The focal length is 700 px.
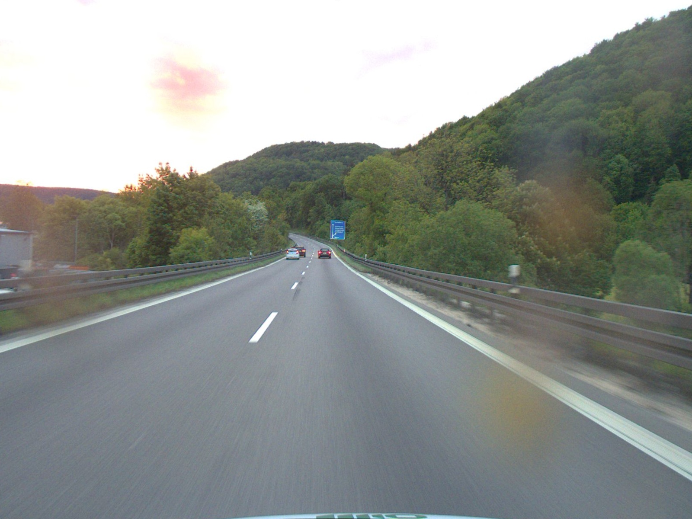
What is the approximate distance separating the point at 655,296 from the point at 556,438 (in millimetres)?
55439

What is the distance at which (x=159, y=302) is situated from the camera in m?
21.1

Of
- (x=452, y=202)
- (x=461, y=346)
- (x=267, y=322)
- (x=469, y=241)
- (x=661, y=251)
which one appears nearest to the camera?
(x=461, y=346)

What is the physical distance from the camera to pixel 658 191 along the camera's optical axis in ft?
222

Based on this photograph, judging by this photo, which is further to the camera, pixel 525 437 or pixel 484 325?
pixel 484 325

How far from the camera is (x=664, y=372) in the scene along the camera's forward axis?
10.4m

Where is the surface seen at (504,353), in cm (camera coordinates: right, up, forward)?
(255, -144, 1127)

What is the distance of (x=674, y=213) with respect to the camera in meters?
66.2

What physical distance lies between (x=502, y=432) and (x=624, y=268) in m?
56.0

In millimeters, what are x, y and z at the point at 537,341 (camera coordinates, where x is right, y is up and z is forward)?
(3621, -1470, 13263)

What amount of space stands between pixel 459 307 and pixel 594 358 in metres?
10.1

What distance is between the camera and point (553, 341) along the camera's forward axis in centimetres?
1319

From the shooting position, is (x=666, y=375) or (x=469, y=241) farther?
(x=469, y=241)

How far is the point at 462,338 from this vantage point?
13.1 m

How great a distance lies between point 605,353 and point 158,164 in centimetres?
6929

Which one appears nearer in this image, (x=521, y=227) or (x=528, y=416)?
(x=528, y=416)

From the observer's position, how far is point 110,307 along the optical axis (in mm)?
18719

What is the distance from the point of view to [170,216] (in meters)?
69.3

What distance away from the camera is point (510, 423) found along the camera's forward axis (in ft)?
21.6

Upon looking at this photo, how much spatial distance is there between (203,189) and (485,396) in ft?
226

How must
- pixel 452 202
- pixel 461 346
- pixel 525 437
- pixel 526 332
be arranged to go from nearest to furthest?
1. pixel 525 437
2. pixel 461 346
3. pixel 526 332
4. pixel 452 202

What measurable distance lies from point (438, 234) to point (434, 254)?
1.87 m

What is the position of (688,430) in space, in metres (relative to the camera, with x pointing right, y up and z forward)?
(3.17, -1.51, 6.53)
